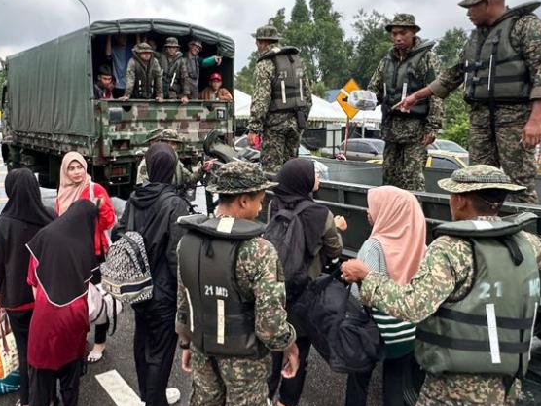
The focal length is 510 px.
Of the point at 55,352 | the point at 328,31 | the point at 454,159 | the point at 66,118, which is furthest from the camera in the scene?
the point at 328,31

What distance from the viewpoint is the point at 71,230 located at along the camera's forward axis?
266cm

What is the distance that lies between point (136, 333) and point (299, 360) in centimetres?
96

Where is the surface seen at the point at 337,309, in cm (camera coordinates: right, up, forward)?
(30, -49, 244)

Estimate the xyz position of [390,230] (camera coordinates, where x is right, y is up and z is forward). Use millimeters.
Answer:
(569, -128, 2515)

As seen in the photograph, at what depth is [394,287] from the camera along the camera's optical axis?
1.99m

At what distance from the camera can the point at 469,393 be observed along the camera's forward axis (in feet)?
6.51

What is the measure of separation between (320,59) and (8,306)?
48.3 m

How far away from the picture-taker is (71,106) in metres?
7.45

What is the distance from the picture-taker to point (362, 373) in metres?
2.75

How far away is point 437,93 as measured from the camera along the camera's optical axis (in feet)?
12.8

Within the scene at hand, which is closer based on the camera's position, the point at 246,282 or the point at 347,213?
the point at 246,282

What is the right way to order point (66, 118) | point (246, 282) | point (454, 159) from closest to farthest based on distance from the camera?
point (246, 282) < point (66, 118) < point (454, 159)

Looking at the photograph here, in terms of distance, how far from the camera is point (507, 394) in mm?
2056

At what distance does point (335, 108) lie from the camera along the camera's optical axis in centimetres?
2134

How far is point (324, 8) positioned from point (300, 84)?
48.4 meters

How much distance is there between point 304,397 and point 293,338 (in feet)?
4.65

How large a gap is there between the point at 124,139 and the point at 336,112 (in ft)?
48.2

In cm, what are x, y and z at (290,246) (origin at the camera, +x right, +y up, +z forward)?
(10, -23, 269)

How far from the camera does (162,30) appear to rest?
24.0ft

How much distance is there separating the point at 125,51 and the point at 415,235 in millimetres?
6388

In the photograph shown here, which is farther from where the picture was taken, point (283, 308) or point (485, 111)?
point (485, 111)

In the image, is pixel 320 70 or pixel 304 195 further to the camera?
pixel 320 70
